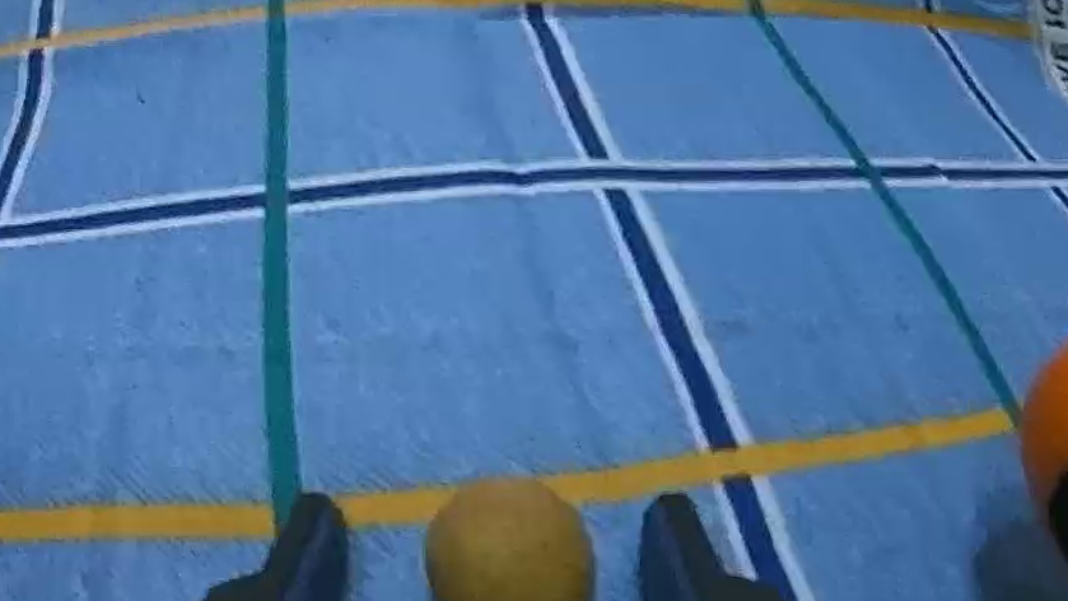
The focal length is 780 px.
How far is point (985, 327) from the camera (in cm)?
16.1
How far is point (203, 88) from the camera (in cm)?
19.7
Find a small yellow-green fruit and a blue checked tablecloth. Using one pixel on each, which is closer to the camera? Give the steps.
Small yellow-green fruit: at (509, 569), depth ≈ 10.5 cm
Blue checked tablecloth: at (465, 238), depth ≈ 16.7 cm
Compare the depths: 10.5 < 16.7
Closer: small yellow-green fruit
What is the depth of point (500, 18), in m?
0.222
